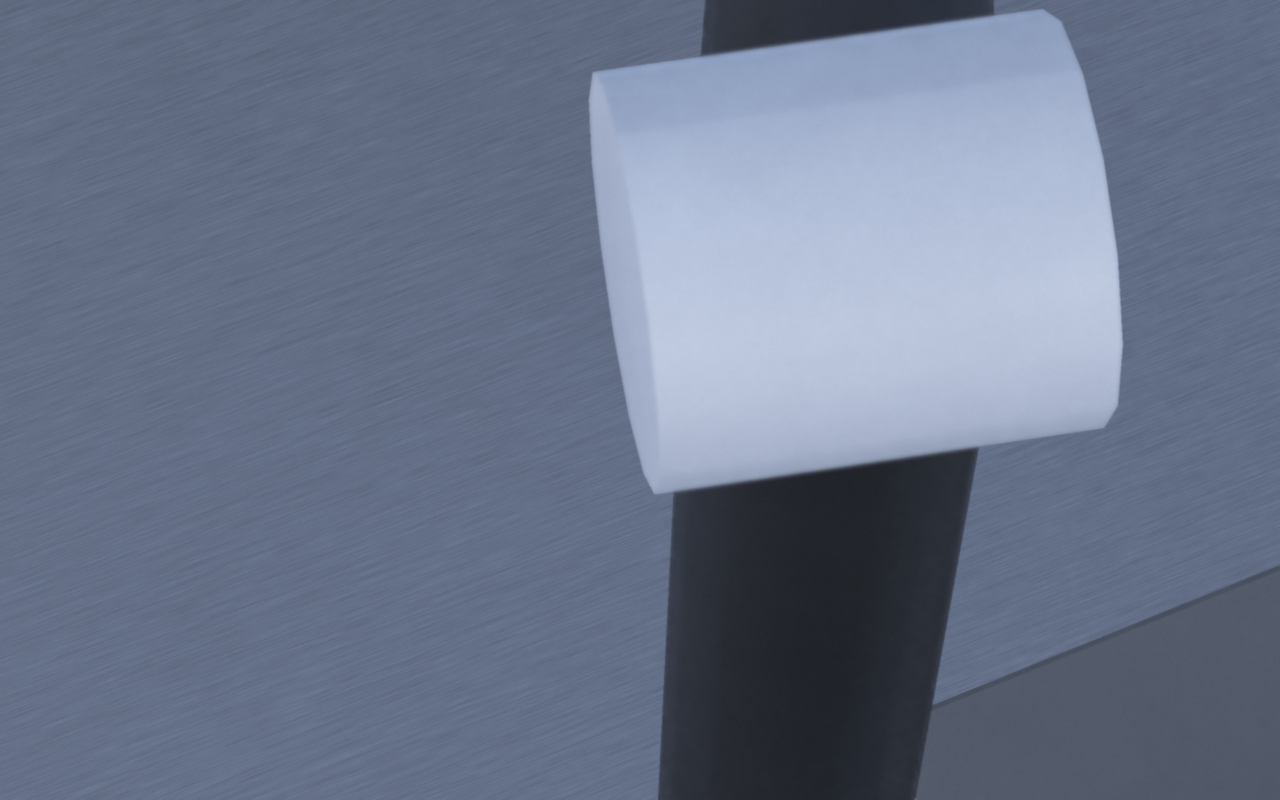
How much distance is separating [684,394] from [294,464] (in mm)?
1497

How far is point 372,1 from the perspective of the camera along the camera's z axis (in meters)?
2.239

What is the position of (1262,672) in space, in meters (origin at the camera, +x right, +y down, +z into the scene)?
(0.142, 0.062, 1.124)

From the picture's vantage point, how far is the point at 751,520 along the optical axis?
0.706m

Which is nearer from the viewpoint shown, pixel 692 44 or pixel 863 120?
pixel 863 120

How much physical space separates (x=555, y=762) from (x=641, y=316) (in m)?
1.433

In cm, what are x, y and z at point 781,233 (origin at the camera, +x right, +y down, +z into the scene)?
(1.8, -2.2, 64.1)

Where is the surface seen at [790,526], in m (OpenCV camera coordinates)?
(0.021, 0.018, 0.701)

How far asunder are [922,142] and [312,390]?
4.971 ft

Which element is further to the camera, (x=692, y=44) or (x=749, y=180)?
(x=692, y=44)

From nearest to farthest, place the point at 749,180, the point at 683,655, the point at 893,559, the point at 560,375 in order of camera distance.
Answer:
the point at 749,180 → the point at 893,559 → the point at 683,655 → the point at 560,375

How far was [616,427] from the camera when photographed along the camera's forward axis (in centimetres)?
214.3

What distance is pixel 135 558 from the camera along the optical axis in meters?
2.112

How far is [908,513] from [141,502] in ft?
4.741

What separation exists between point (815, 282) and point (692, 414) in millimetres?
24

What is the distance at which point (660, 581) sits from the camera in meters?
2.110

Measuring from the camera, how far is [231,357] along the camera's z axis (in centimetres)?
215.7

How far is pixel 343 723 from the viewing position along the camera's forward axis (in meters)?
2.079

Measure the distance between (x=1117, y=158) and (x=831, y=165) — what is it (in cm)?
157.6

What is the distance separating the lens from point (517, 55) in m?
2.228

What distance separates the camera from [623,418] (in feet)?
7.039

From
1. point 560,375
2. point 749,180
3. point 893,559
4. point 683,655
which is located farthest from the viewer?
point 560,375

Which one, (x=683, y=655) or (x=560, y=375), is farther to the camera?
(x=560, y=375)
